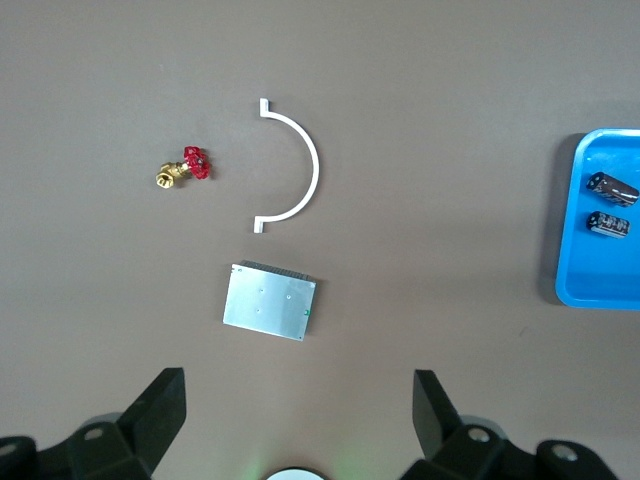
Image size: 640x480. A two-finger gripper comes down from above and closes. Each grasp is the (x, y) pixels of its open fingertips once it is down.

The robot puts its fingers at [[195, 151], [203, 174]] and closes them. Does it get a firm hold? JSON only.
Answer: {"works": false, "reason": "too_narrow"}

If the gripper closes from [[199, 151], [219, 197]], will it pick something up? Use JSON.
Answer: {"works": false, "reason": "finger_hits_object"}

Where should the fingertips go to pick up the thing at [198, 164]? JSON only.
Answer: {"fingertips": [[189, 139], [209, 185]]}

